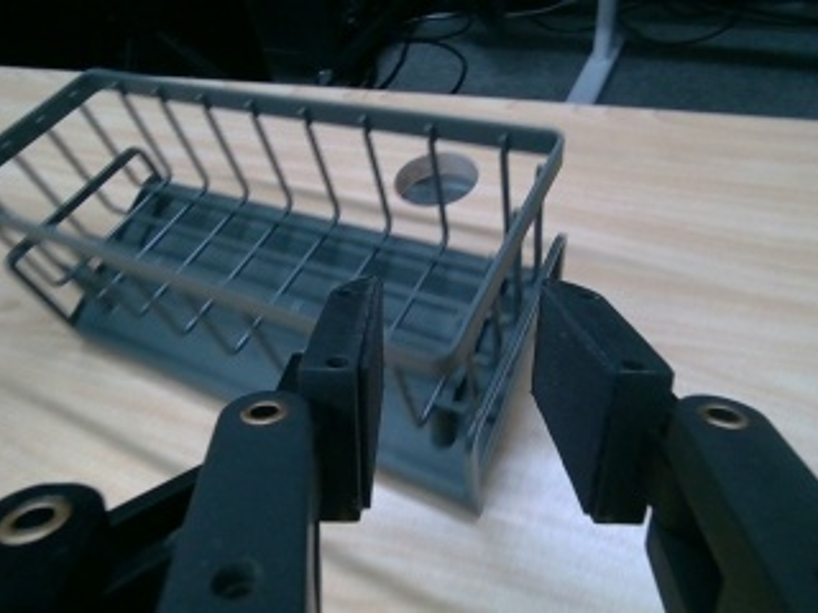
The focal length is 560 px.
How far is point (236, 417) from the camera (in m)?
0.07
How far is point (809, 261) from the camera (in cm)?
24.9
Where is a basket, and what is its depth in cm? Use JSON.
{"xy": [185, 203], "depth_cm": 29.5}
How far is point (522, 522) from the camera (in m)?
0.20
